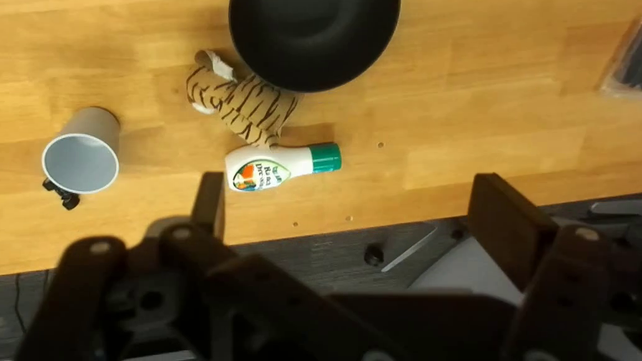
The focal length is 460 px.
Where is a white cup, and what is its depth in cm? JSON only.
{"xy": [80, 154], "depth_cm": 54.6}
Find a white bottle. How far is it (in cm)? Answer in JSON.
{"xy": [259, 167], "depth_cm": 56.7}
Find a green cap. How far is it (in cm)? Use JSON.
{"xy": [325, 154], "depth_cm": 57.8}
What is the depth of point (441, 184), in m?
0.672
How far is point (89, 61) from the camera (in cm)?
52.1
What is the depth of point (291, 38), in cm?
52.0
